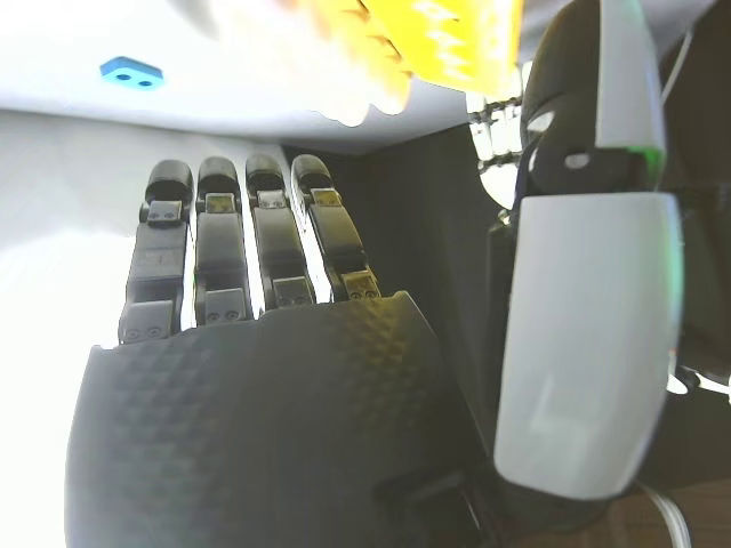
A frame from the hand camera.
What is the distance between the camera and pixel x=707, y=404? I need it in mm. About 881 mm.
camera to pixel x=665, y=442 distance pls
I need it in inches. About 35.7 in.
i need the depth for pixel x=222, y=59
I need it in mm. About 373 mm.
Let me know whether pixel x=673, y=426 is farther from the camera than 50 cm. Yes.
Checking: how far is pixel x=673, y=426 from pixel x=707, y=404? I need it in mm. About 101 mm.
